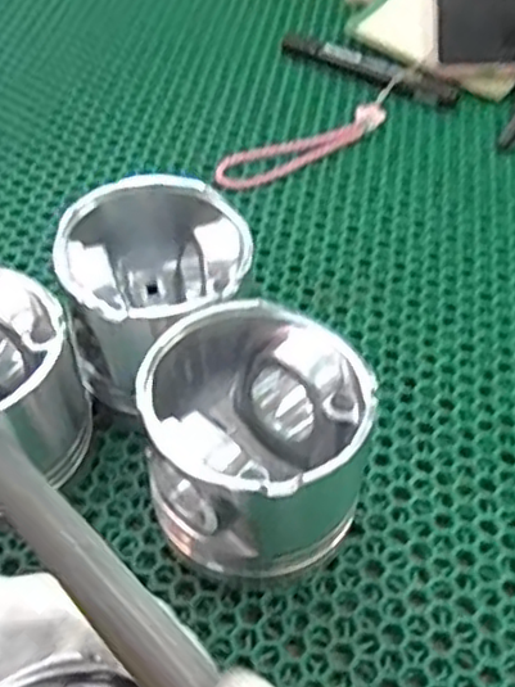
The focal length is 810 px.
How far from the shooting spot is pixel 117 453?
0.405m

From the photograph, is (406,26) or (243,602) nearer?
(243,602)

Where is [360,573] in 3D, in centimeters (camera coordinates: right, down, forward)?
(4.7, 10.5, 36.1)

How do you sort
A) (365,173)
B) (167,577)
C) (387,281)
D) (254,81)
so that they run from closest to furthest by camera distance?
(167,577) < (387,281) < (365,173) < (254,81)

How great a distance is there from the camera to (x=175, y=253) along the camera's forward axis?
1.398ft

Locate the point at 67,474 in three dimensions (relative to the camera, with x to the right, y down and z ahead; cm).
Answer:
(-8.9, 6.2, 37.1)

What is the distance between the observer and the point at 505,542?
373 mm

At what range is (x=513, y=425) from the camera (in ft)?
1.380

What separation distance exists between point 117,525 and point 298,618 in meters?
0.096

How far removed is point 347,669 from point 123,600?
0.131m

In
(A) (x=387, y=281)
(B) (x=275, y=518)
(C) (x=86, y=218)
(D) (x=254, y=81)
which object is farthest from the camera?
(D) (x=254, y=81)

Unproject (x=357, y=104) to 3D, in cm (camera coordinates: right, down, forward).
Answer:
(7.2, -17.2, 60.4)

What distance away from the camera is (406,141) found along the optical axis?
0.580 meters

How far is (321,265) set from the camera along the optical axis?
1.633ft

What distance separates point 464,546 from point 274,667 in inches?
4.17

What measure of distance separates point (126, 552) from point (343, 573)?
0.101 meters

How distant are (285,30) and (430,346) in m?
0.343

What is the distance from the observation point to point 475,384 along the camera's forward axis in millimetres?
437

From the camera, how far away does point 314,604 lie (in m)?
0.351

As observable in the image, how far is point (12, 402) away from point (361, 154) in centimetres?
33.7

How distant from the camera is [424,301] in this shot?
1.565ft

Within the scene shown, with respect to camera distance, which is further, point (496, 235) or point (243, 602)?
point (496, 235)

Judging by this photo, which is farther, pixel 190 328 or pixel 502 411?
pixel 502 411
